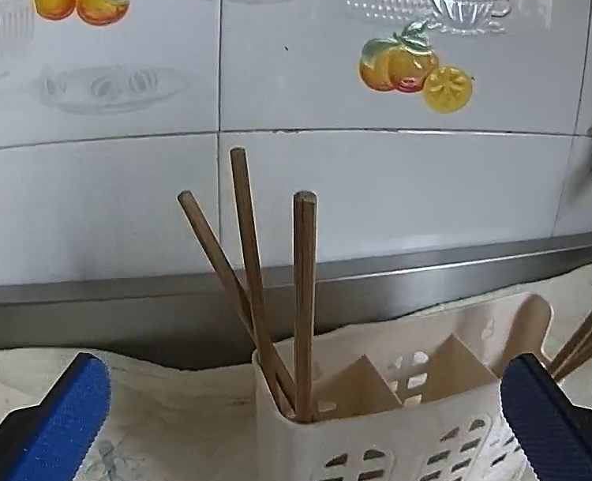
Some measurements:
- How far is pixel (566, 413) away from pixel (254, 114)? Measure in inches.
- approx 11.4 in
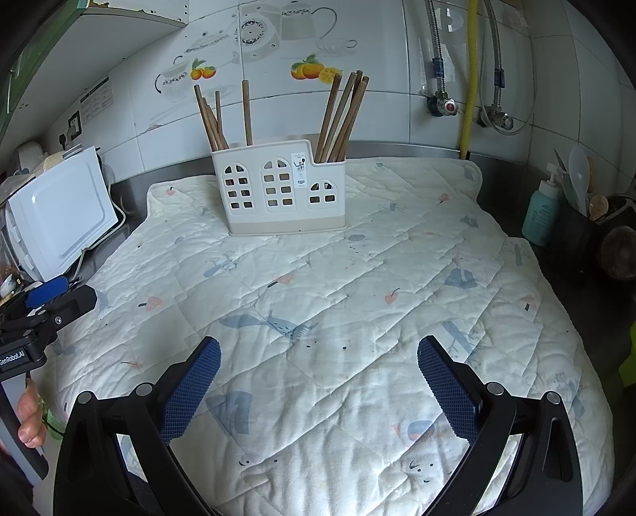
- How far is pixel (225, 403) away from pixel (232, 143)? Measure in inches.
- approx 19.8 in
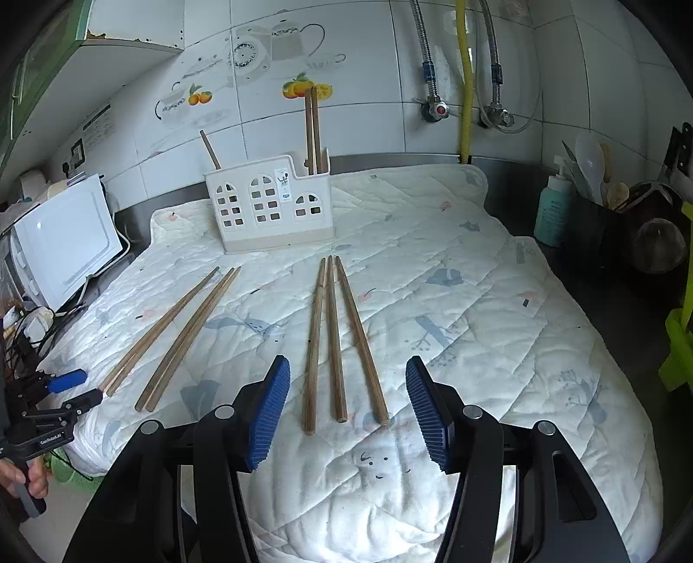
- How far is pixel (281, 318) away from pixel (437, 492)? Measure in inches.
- approx 8.3 in
